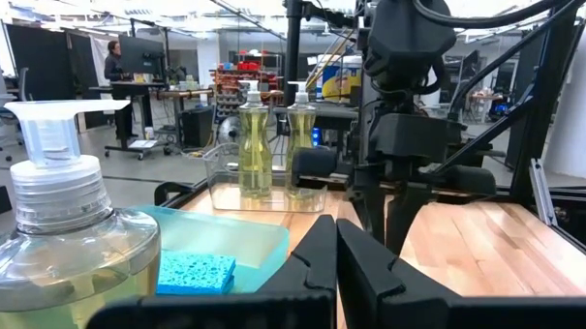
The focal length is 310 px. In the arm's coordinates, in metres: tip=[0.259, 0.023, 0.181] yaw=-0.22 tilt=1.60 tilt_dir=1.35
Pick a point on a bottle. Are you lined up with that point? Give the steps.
Bottle: pixel (64, 252)
Spot straight below the gripper: below the image
Offset right in the image ≈ -0.105 m
Offset up in the image ≈ 0.005 m
Image right, in the arm's axes = (cos(yaw), sin(yaw)) = (cos(-0.22), sin(-0.22)) = (0.976, -0.218)
Image up, in the arm's axes = (-sin(yaw), cos(yaw)) = (0.218, 0.976)
Move = offset right * image right + offset up * image up = -0.105 * (0.976, -0.218) + 0.005 * (0.218, 0.976) = (-0.101, 0.028) m
Goal = tip + move = (0.259, 0.023) + (-0.101, 0.028) = (0.158, 0.051) m
Distance to move = sqrt((-0.101)^2 + 0.028^2) = 0.105 m
Lined up (within 0.02 m)? 0.105 >= 0.02, so no
